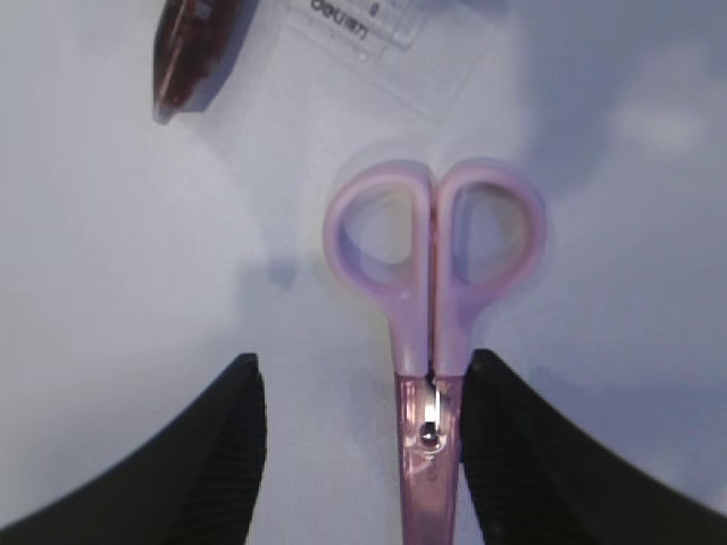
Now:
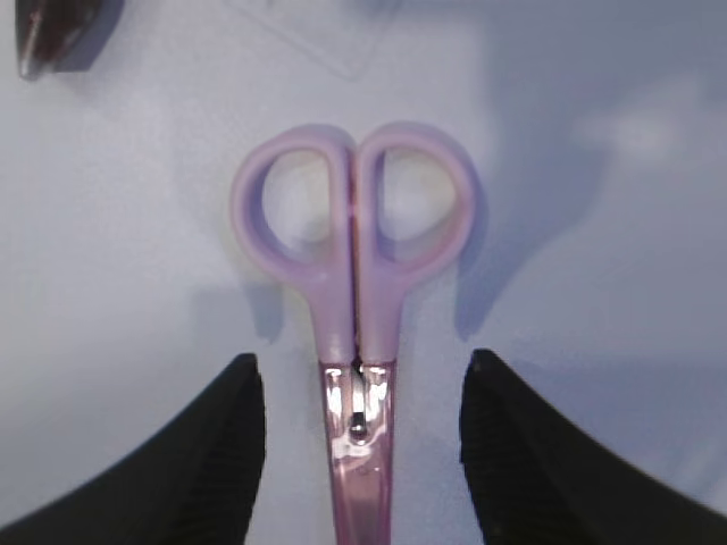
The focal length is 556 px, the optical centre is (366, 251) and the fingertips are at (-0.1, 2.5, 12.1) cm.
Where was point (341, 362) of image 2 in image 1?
[415, 375]
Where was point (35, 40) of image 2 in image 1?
[166, 89]
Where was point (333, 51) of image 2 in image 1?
[420, 95]
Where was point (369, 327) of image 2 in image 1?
[442, 343]
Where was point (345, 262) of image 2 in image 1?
[425, 284]
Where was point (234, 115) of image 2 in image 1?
[329, 153]
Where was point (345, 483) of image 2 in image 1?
[414, 486]
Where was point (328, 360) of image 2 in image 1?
[404, 373]
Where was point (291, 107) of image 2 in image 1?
[381, 145]
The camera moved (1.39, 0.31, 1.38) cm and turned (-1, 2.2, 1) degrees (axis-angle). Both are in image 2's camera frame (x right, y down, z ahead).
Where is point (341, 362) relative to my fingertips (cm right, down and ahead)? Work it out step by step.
Match in image 1: (415, 375)
Lens distortion: small
Corrected for the turn = (415, 375) rotated by (1, -2.2, -1) degrees = (395, 364)
Shift in x = 395 - 341 = 54 px
Pixels from centre = 395 - 366 = 29 px
Depth = (focal length * move right - pixels from centre * move ahead) / shift = (556 * 1.39 - 29 * 1.38) / 54 = (772.84 - 40.02) / 54 = 732.82 / 54 = 13.6 cm
Right of the camera = (x - centre x) * depth / focal length = (341 - 366) * 13.6 / 556 = -0.6 cm
Down from the camera = (y - centre y) * depth / focal length = (362 - 251) * 13.6 / 556 = 2.7 cm
Offset = (right, down, depth) - fingertips = (-0.6, 2.7, 13.6) - (-0.1, 2.5, 12.1) = (-0.5, 0.2, 1.5) cm
Between the fingers? maybe
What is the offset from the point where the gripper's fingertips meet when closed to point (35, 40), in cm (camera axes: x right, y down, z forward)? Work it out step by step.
Match in image 1: (166, 89)
Lens distortion: small
Corrected for the turn = (166, 89) rotated by (1, -2.2, -1) degrees = (137, 80)
Shift in x = 137 - 35 = 102 px
Pixels from centre = 137 - 366 = -229 px
Depth = (focal length * move right - pixels from centre * move ahead) / shift = (556 * 1.39 - (-229) * 1.38) / 102 = (772.84 - (-316.02)) / 102 = 1088.86 / 102 = 10.7 cm
Right of the camera = (x - centre x) * depth / focal length = (35 - 366) * 10.7 / 556 = -6.4 cm
Down from the camera = (y - centre y) * depth / focal length = (40 - 251) * 10.7 / 556 = -4.1 cm
Offset = (right, down, depth) - fingertips = (-6.4, -4.1, 10.7) - (-0.1, 2.5, 12.1) = (-6.3, -6.6, -1.4) cm
Between the fingers? no
